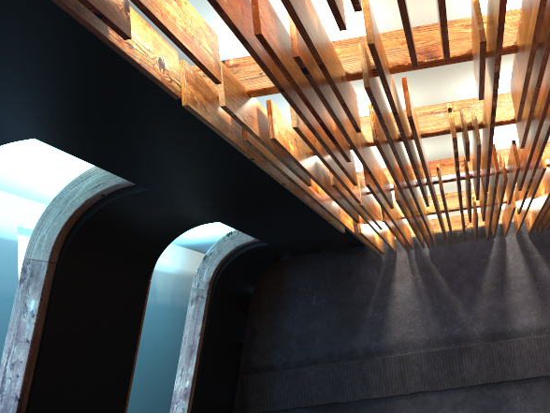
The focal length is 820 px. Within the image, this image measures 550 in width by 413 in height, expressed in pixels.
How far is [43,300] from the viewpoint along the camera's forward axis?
5.53 metres

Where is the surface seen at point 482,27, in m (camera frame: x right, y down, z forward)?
(0.79, -0.69, 3.05)

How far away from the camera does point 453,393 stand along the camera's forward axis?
9.54 m

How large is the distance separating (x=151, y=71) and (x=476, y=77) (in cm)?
151

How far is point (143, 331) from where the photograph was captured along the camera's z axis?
10024 mm

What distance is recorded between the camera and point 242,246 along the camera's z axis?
880 cm

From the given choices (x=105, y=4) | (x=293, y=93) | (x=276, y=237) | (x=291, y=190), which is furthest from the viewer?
(x=276, y=237)

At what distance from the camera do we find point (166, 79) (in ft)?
10.6

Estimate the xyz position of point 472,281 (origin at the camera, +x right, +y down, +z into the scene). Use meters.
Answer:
(2.35, 0.89, 9.67)

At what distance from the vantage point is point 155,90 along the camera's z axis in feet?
11.9

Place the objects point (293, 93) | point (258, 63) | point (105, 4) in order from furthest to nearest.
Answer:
point (293, 93)
point (258, 63)
point (105, 4)

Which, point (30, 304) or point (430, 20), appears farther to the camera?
point (30, 304)

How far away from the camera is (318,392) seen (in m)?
9.89

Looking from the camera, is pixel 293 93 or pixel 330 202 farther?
pixel 330 202

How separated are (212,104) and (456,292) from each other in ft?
21.4

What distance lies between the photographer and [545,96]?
3.95 m

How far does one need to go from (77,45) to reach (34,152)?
11.1ft

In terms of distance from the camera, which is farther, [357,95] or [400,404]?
[400,404]

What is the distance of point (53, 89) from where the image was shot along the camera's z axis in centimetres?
349

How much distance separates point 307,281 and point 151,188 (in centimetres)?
490

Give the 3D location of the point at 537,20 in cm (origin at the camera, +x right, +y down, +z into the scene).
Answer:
(96, -68, 289)

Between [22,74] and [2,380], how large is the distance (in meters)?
2.79

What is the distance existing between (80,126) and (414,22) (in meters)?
1.88
